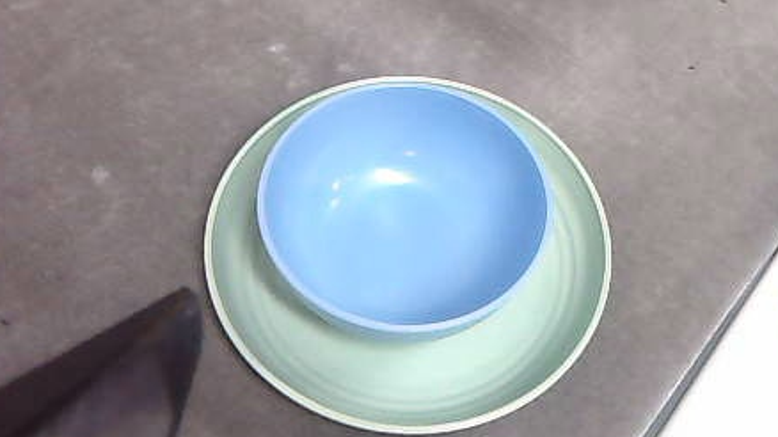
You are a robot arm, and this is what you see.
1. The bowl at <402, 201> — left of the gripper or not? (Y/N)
Y.
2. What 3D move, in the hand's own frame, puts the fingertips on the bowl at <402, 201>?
2.2 in left, 5.0 in down and 11.4 in forward.
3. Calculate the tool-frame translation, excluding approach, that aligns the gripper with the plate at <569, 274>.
1.3 in right and 6.1 in down.
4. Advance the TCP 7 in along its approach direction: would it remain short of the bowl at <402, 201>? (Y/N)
Y.
